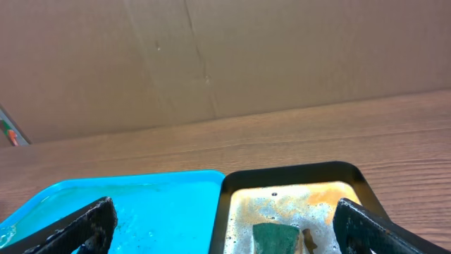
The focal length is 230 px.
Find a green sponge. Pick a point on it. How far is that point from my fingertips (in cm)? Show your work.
Where the fingertips would meet: pixel (222, 210), depth ≈ 9.5 cm
Green sponge: pixel (276, 236), depth ≈ 25.0 cm
Forward = object depth − fingertip depth = 25.0 − 9.5 = 15.5 cm
Right of the fingertips ≈ 5.9 cm
Down from the fingertips ≈ 8.7 cm
Total distance = √(forward² + right² + down²) = √(15.5² + 5.9² + 8.7²) = 18.7 cm
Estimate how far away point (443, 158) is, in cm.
33.8
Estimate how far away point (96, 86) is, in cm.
67.6
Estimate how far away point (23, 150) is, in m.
0.79
